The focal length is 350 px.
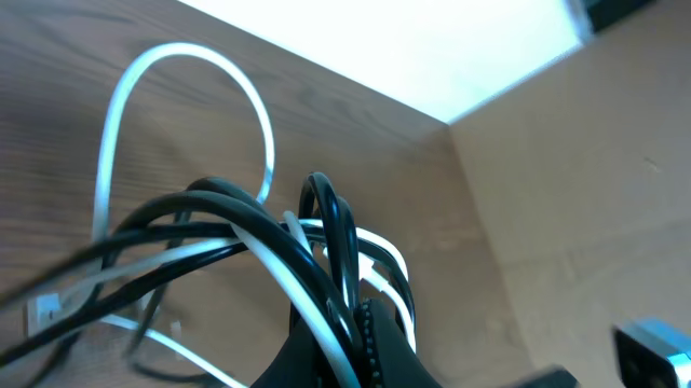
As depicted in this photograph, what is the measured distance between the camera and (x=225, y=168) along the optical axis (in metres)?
0.399

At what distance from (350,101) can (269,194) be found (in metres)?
0.297

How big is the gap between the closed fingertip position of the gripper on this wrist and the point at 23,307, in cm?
26.4

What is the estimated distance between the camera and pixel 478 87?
845mm

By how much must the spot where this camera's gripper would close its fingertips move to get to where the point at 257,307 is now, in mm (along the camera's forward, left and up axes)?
(267, 93, -84)

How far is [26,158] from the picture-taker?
0.268 metres

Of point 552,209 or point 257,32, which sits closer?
point 257,32

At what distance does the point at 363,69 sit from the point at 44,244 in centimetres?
55.4

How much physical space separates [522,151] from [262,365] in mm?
761

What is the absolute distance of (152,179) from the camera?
333 mm

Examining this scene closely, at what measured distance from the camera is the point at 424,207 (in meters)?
0.709

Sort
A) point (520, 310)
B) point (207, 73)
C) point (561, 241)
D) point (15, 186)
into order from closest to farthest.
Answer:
point (15, 186), point (207, 73), point (561, 241), point (520, 310)

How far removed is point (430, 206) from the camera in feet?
2.384

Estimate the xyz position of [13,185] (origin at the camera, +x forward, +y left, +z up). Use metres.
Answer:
(0.257, 0.247, 0.006)

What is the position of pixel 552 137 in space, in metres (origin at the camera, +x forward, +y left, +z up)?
(0.798, -0.468, 0.131)

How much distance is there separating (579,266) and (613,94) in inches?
14.58

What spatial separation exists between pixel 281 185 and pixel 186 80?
0.165 meters

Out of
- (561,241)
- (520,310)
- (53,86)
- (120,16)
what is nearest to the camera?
(53,86)

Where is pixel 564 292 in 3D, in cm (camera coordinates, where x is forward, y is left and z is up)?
(76.8, -47.7, -21.7)

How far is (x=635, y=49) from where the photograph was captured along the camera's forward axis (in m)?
0.699

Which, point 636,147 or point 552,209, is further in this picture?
point 552,209

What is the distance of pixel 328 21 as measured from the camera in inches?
21.02

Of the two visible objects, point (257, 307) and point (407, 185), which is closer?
point (257, 307)

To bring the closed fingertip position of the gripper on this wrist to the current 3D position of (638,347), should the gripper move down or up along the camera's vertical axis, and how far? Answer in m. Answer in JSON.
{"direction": "down", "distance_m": 0.050}

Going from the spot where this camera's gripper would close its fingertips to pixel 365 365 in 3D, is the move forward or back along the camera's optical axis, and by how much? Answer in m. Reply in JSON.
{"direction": "back", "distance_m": 0.024}

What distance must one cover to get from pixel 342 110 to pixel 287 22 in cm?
16.9

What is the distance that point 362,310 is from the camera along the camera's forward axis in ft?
0.272
